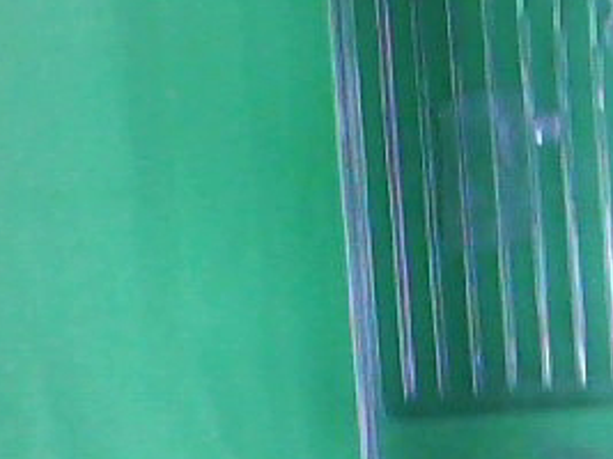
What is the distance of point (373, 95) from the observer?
350mm

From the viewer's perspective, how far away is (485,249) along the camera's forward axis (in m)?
0.357

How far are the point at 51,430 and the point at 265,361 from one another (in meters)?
0.070

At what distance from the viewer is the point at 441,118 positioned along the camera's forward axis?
1.152ft

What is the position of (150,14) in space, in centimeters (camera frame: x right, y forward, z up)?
(-4.8, 34.6, 6.6)

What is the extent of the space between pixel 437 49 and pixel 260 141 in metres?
0.062

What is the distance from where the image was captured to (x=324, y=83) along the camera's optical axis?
35.0cm

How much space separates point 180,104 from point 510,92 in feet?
0.339

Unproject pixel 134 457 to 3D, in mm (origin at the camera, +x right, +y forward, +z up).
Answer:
(-54, 367, -71)

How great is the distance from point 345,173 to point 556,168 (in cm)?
6.6

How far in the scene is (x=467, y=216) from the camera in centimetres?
35.5

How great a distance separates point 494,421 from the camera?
0.367m

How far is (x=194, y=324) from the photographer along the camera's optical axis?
361mm

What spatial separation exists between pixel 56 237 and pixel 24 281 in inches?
0.66

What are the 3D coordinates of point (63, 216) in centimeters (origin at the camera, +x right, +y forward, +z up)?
(-7.6, 35.5, 0.4)

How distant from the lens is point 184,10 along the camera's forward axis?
346 mm

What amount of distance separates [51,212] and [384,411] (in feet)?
0.400

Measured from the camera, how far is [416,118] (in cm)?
35.1
